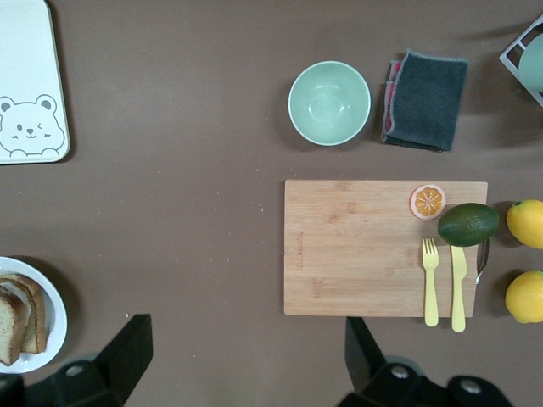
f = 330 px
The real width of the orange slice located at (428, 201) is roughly 5.7 cm.
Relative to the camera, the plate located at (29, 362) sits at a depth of 60.2 cm.
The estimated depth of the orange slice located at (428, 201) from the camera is 53.0 cm.
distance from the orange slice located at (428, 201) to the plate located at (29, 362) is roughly 76.7 cm
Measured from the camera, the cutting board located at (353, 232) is 54.8 cm away.
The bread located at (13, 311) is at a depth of 53.3 cm.
